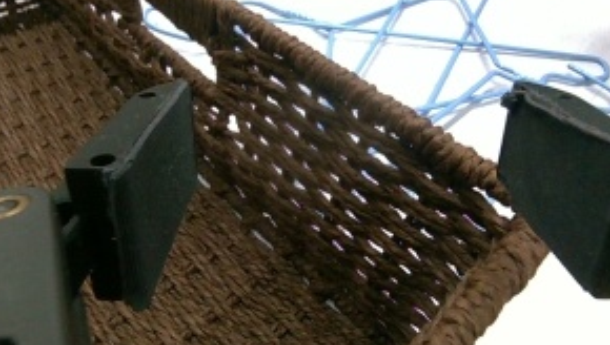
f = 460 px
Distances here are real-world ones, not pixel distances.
Calculate the distance from the point at x=202, y=158 to the point at x=381, y=152.
Answer:
138mm
Locate the basket with one point.
Answer:
x=369, y=120
Depth reading at the point at x=516, y=230?
Answer:
107mm
